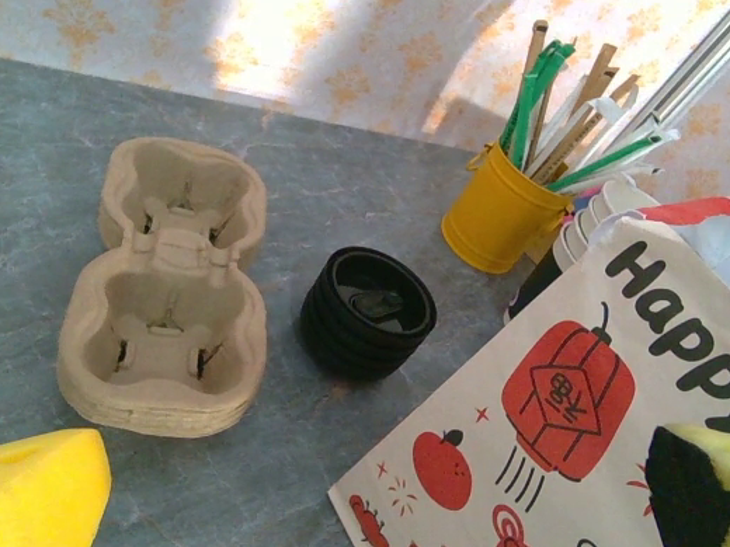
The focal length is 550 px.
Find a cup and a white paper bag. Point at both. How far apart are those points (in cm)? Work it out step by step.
Cup: pixel (503, 211), depth ≈ 53.4 cm
White paper bag: pixel (508, 481), depth ≈ 23.1 cm
Gap in the image plane ≈ 15.4 cm
Depth gap = 53.4 − 23.1 = 30.3 cm
Straight-line distance = √(gap in the image plane² + depth gap²) = √(15.4² + 30.3²) = 34.0 cm
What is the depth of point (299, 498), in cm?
33.7
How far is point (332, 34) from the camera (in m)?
0.60
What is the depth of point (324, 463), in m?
0.36
